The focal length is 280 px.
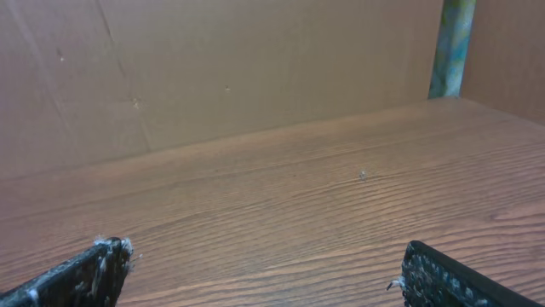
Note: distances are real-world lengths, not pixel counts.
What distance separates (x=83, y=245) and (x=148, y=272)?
12.8cm

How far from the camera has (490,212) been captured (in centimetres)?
33.0

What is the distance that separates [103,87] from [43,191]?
0.228 m

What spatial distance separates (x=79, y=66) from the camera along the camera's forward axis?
52.2 centimetres

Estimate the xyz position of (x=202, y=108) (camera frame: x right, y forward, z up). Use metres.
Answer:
(-0.147, 0.598, 0.094)

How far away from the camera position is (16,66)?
504 millimetres

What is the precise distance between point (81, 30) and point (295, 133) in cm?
45.1

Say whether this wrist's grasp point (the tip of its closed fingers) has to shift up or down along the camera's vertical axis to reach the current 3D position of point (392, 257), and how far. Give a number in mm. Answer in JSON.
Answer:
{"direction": "down", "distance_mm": 77}

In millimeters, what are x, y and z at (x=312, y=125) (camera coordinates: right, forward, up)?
(96, 630, 60)

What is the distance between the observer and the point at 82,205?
18.16 inches

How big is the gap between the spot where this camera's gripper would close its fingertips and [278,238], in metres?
0.255

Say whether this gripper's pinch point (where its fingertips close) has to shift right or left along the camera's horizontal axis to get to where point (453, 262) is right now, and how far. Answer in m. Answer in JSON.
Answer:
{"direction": "right", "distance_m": 0.051}

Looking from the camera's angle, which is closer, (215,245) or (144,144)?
(215,245)

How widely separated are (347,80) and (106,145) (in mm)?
553

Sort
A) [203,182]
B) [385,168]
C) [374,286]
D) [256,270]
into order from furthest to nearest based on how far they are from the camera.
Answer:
[203,182], [385,168], [256,270], [374,286]

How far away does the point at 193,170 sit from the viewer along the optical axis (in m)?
0.518

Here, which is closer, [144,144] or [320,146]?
[320,146]

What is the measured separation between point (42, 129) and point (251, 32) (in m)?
0.470

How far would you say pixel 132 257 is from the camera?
1.124ft

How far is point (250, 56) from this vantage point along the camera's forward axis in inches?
22.32

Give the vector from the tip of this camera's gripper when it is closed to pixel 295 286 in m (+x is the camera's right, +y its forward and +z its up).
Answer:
(0.027, 0.185, -0.101)

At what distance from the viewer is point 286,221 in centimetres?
36.5

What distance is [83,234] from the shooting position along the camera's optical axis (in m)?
0.393

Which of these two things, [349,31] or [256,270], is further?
[349,31]

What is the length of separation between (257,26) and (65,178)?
0.498m

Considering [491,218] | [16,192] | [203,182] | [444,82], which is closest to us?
[491,218]

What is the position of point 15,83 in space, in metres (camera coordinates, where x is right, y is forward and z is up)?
(-0.480, 0.517, 0.129)
